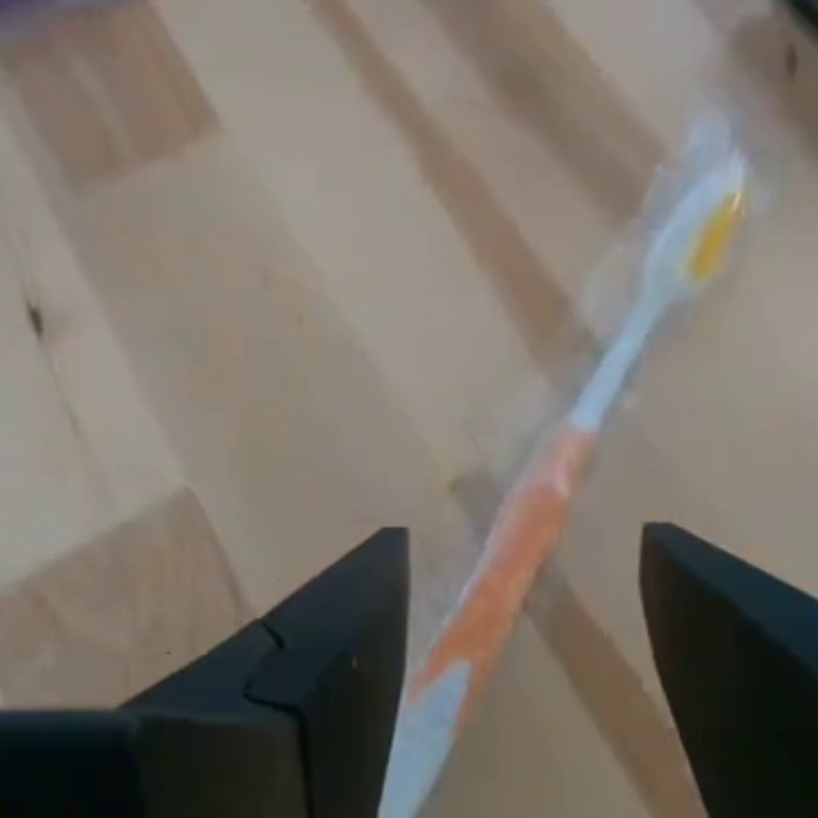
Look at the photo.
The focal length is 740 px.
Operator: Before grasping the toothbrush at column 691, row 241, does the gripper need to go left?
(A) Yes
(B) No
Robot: B
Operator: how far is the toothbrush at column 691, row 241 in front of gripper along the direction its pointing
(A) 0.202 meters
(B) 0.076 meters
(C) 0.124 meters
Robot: B
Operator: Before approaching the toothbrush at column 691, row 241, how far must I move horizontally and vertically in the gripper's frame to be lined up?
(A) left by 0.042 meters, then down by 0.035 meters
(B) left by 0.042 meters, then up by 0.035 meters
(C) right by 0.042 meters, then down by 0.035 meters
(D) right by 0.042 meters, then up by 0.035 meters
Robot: D
